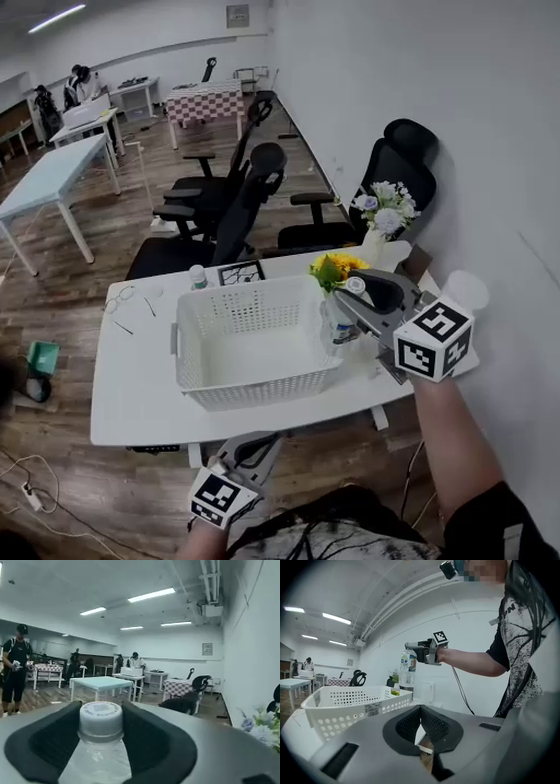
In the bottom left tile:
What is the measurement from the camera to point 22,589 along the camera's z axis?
2637mm

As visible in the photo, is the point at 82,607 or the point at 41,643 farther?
the point at 82,607

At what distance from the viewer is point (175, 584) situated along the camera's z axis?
11.264 ft

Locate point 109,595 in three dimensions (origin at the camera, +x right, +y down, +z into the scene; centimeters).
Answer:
(-105.5, -283.5, 416.5)

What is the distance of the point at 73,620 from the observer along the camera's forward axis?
4831mm

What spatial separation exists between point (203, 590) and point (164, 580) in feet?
4.215

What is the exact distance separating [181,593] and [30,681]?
606.5 cm

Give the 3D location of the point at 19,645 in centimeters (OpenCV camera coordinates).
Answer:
(-185.1, -30.6, 140.2)

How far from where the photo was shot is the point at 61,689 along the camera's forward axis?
3943 mm

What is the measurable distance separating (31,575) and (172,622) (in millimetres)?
5678

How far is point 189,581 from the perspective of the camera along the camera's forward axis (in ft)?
10.583

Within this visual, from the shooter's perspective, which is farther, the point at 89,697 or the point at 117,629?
the point at 117,629

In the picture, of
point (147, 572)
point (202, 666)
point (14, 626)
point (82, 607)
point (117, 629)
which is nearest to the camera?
point (147, 572)

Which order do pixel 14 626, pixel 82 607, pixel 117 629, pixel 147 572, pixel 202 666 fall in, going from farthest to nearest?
pixel 117 629
pixel 202 666
pixel 82 607
pixel 14 626
pixel 147 572

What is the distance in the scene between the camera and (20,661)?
1480 millimetres

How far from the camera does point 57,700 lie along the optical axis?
9.776ft

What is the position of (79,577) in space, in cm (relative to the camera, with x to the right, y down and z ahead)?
(-169.6, -285.0, 289.1)

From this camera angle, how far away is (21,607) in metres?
2.860

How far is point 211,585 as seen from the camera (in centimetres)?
240.0

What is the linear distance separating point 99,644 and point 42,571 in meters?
4.479

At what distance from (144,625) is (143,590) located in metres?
2.298

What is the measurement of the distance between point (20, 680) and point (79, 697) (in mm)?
2207
